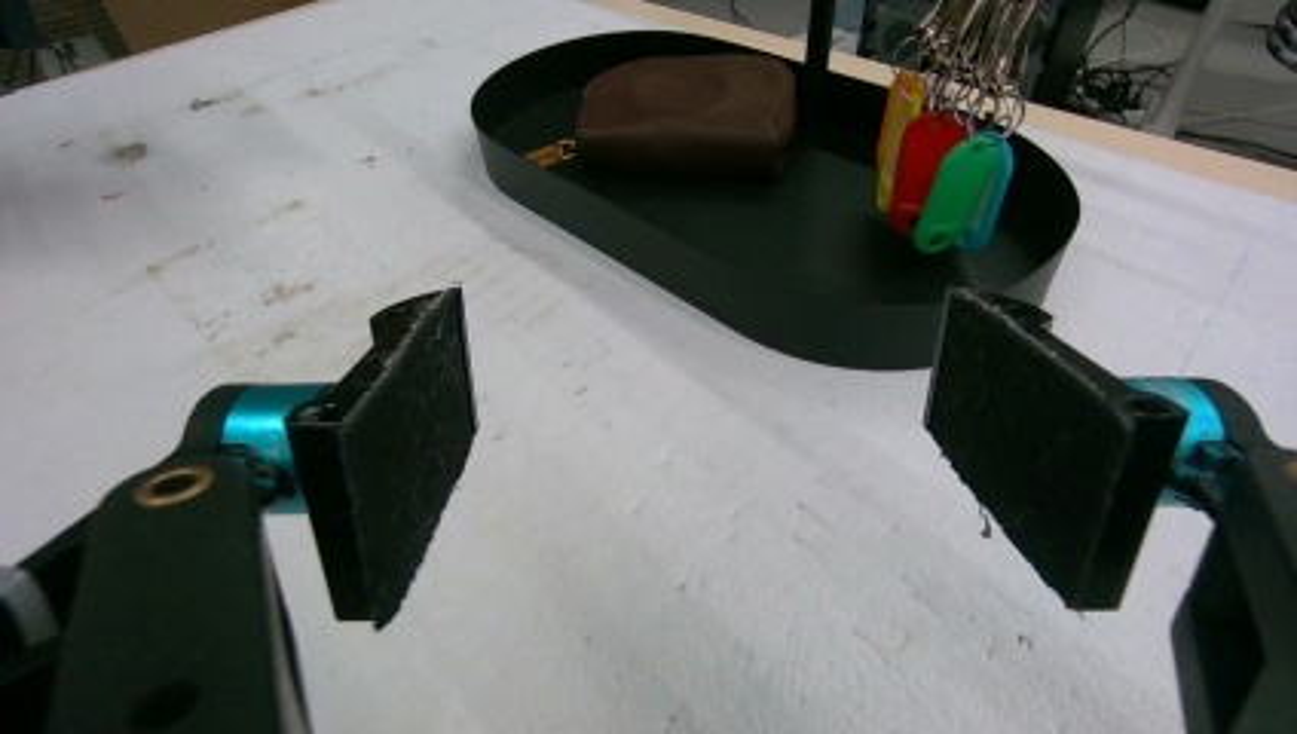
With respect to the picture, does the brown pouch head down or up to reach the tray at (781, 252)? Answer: down
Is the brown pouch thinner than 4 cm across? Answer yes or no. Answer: no
